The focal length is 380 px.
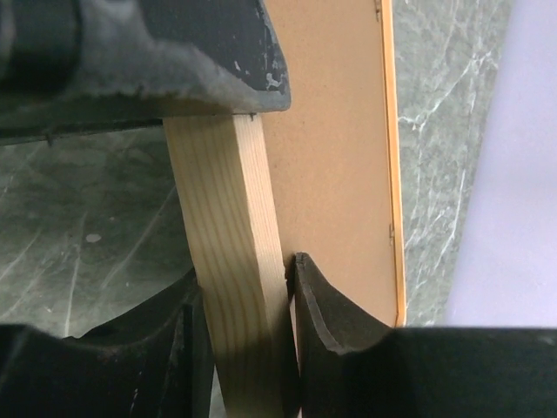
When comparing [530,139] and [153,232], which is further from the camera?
[530,139]

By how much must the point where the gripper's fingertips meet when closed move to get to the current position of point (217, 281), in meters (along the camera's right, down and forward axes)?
(-0.009, 0.002, -0.045)

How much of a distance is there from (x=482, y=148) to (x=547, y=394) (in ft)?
2.14

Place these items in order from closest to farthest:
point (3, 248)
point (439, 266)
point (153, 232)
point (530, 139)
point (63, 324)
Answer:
point (3, 248), point (63, 324), point (153, 232), point (439, 266), point (530, 139)

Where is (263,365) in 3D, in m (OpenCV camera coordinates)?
(-0.004, 0.045, 0.108)

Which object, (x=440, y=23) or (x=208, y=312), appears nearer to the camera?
(x=208, y=312)

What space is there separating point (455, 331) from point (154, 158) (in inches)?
9.19

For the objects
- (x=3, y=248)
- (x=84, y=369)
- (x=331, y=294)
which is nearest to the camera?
(x=84, y=369)

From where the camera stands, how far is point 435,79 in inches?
18.12

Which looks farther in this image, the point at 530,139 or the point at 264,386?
the point at 530,139

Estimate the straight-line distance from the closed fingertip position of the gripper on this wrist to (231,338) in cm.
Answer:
4.7

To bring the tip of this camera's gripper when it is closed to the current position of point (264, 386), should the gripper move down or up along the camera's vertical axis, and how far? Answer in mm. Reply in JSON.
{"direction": "down", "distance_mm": 33}

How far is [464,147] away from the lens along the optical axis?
0.54 m

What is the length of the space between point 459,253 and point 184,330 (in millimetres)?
573

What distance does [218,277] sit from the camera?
0.341 ft

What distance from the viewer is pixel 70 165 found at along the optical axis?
0.688 feet

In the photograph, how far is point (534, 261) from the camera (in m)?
0.54

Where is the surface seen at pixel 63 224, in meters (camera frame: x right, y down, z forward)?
(-0.122, 0.009, 0.211)

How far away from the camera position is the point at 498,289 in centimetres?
56.6

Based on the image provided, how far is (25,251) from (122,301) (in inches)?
2.55

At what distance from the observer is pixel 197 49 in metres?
0.06

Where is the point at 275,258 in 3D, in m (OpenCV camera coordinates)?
(-0.001, 0.014, 0.108)

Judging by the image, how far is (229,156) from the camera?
0.319ft

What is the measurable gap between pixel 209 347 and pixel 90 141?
0.16m

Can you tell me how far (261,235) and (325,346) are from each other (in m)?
0.04

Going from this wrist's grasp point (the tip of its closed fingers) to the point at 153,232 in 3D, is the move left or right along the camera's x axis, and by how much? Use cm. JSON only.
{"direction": "left", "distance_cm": 7.5}

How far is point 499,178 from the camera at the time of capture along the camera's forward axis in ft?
1.96
